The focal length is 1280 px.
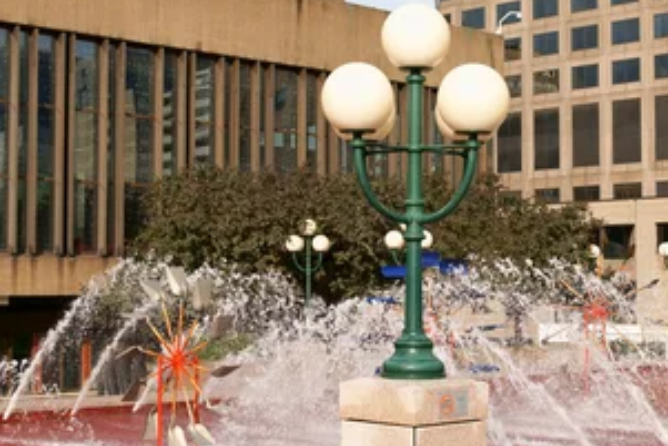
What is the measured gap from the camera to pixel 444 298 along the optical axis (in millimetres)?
41883

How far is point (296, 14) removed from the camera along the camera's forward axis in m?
43.3

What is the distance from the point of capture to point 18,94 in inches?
1448

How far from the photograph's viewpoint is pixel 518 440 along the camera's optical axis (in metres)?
21.0

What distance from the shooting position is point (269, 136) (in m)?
43.2

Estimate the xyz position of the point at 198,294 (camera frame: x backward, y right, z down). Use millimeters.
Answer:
(-24778, -2592, 1364)

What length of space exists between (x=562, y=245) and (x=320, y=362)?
1790 cm

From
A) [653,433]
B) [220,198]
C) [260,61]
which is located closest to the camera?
[653,433]

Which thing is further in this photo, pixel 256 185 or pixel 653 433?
pixel 256 185

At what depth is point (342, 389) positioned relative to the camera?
917cm

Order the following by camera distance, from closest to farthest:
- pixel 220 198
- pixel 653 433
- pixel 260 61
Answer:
pixel 653 433 → pixel 220 198 → pixel 260 61

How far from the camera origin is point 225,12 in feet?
136

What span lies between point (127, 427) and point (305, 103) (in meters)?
22.4

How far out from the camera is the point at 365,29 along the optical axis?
45.4 meters

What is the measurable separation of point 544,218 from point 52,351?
19.1 meters

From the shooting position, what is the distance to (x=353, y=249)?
3686 cm

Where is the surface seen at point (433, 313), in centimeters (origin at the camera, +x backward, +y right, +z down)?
(-3418, 268, 244)

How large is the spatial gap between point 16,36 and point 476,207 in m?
16.0

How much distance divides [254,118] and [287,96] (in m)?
1.72

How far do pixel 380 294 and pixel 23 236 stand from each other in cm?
1027

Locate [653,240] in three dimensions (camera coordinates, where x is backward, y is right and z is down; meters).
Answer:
(-72.06, 18.27, 1.02)

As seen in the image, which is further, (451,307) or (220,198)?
(451,307)

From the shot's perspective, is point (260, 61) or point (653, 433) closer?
point (653, 433)
